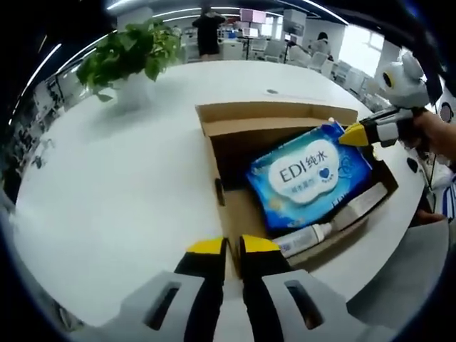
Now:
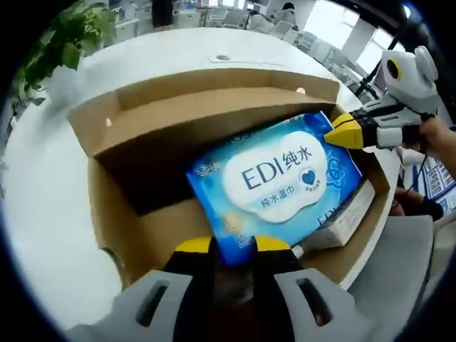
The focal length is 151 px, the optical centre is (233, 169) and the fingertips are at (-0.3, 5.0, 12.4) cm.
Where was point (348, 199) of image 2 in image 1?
[358, 187]
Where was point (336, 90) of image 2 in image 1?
[355, 116]
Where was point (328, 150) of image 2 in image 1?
[341, 151]
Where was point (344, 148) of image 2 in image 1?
[355, 147]
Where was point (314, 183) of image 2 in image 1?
[328, 177]
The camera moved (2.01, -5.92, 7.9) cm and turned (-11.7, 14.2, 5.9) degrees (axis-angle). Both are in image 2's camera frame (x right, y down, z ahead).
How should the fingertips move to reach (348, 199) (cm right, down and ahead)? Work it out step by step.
Match in image 1: (358, 187)
Lens distortion: large, but it mostly cancels out here
With the camera's turn undone = (358, 187) rotated by (11.7, -14.2, -5.9) degrees = (305, 146)
Disparity in y = 146 - 199 = -53 px
Pixels from centre = 146 - 169 = -23 px
Depth = (focal length * move down - pixels from centre * move ahead) / disparity = (151 * (-5.92) - (-23) * 7.9) / (-53) = (-893.92 - (-181.7)) / (-53) = -712.22 / (-53) = 13.4 cm
Right of the camera ≈ 13.2 cm
Down from the camera ≈ 3.4 cm
From the fingertips = (right, down, depth) - fingertips = (13.2, 3.4, 13.4) - (-0.3, 5.0, 12.4) = (13.5, -1.6, 1.0) cm
Would closing now pinch that exact spot? no
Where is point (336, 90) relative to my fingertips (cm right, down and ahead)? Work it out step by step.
Match in image 1: (355, 116)
Lens distortion: too large to triangulate
Depth ≈ 17.0 cm
Right of the camera ≈ 16.1 cm
Down from the camera ≈ -12.5 cm
From the fingertips = (right, down, depth) - fingertips = (16.1, -12.5, 17.0) - (-0.3, 5.0, 12.4) = (16.4, -17.5, 4.6) cm
Would closing now pinch that exact spot? no
